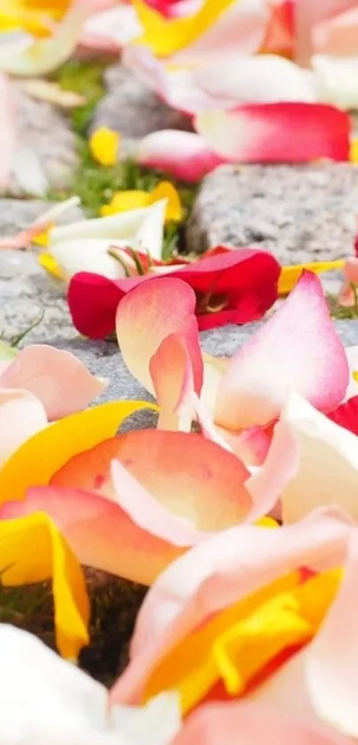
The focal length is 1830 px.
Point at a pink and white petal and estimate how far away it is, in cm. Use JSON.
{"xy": [223, 583], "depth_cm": 37.5}
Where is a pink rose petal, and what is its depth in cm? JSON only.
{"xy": [284, 363], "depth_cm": 48.9}
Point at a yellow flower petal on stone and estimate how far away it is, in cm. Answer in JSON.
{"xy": [245, 637], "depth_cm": 36.7}
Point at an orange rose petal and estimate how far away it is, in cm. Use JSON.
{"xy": [169, 476], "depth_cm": 42.5}
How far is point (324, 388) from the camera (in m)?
0.484
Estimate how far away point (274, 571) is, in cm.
38.1
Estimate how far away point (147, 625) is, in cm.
38.7
